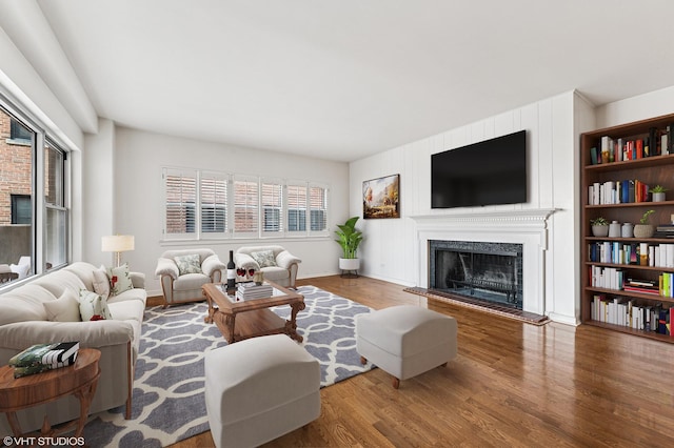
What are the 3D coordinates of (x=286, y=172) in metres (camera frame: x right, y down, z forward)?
(-1.16, -1.18, 6.82)

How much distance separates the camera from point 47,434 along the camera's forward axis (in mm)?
1463

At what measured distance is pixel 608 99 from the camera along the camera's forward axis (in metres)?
3.90

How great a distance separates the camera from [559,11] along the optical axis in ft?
7.59

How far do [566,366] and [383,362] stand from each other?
5.54 feet

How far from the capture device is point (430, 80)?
3.43 metres

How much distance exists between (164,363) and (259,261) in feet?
9.29

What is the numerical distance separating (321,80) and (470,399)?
3.43 meters

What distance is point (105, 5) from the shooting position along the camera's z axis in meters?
2.26

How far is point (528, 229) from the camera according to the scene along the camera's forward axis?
418cm

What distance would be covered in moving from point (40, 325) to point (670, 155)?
19.1ft

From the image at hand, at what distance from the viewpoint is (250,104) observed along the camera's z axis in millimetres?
4109

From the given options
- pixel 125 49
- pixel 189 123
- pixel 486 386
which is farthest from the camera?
pixel 189 123

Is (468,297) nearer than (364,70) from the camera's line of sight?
No

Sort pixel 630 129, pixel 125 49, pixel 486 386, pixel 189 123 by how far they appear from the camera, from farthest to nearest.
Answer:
pixel 189 123, pixel 630 129, pixel 125 49, pixel 486 386

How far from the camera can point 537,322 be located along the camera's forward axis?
3754mm

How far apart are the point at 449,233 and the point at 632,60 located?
309cm

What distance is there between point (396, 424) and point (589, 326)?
10.9 ft

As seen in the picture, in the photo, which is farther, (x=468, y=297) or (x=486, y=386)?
(x=468, y=297)

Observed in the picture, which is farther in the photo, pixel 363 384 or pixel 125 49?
pixel 125 49

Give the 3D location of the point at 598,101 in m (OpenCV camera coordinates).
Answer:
(3.52, -1.65, 3.96)

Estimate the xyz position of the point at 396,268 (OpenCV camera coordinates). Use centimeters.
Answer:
(129, 97, 639)

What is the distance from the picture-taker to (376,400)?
2.14 metres
